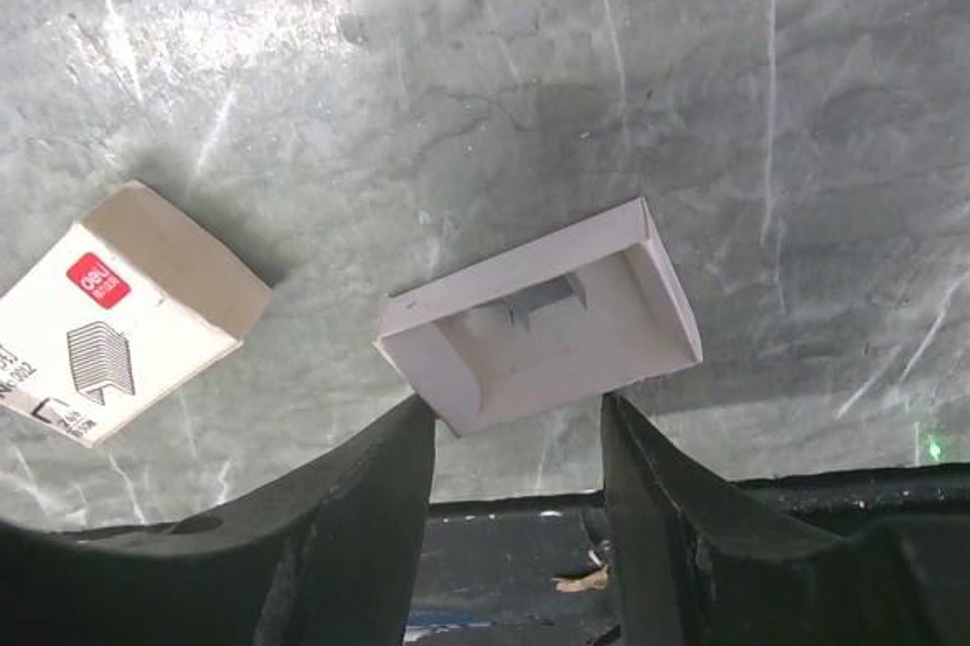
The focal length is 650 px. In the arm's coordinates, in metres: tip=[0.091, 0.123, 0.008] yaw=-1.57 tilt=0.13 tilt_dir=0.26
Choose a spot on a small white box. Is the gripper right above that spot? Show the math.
Small white box: pixel (137, 300)
Going straight down, the gripper lands at: (516, 406)
Gap right in the image ≈ -0.060 m
Gap up in the image ≈ 0.046 m
Image right, in the arm's axes = (cos(yaw), sin(yaw)) = (cos(-1.57), sin(-1.57)) = (0.001, -1.000)
Image up, in the arm's axes = (-sin(yaw), cos(yaw)) = (1.000, 0.001)
Move = gap right × image right + gap up × image up = -0.060 × (0.001, -1.000) + 0.046 × (1.000, 0.001) = (0.046, 0.060) m
Target = tip + move = (0.091, 0.123) + (0.046, 0.060) = (0.137, 0.183) m
Length of the move = √(0.046² + 0.060²) = 0.076 m
Lined up (within 0.02 m)? 0.076 ≥ 0.02, so no
